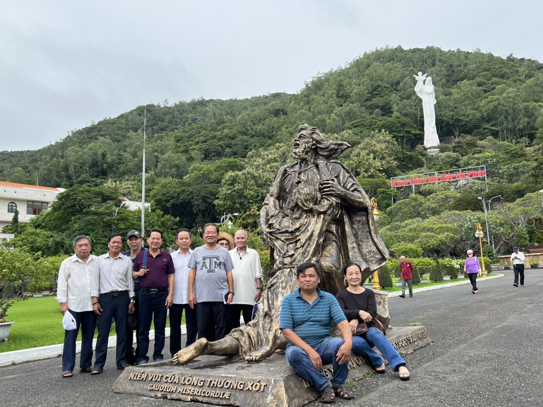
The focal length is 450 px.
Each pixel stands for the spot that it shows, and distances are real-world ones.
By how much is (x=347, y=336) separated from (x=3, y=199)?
52576mm

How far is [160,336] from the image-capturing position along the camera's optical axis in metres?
5.58

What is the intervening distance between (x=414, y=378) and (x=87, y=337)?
3631 mm

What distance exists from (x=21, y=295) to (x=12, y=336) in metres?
0.83

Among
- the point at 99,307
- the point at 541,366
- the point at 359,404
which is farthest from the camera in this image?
the point at 99,307

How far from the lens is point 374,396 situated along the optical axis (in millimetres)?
3695

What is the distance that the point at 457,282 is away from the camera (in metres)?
20.8

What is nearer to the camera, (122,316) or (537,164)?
(122,316)

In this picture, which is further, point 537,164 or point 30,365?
point 537,164

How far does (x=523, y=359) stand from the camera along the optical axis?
484 cm

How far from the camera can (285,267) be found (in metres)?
5.16

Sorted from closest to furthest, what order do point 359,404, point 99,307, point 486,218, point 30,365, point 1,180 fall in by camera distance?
point 359,404 → point 99,307 → point 30,365 → point 486,218 → point 1,180

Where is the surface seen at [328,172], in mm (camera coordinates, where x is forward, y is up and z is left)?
(5887, 411, -747)

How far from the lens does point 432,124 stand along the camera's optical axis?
2997 inches

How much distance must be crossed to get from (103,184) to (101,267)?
65226 millimetres

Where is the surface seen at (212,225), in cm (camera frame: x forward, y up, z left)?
(552, -27, 73)

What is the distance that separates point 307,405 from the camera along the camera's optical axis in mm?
3561

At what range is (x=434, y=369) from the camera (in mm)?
4488

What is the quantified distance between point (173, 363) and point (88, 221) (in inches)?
929

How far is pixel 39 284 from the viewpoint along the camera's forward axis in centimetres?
916

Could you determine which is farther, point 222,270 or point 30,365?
point 30,365

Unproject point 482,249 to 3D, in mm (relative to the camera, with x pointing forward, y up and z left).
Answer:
(36500, -3766, -17232)

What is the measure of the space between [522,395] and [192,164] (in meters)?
71.1
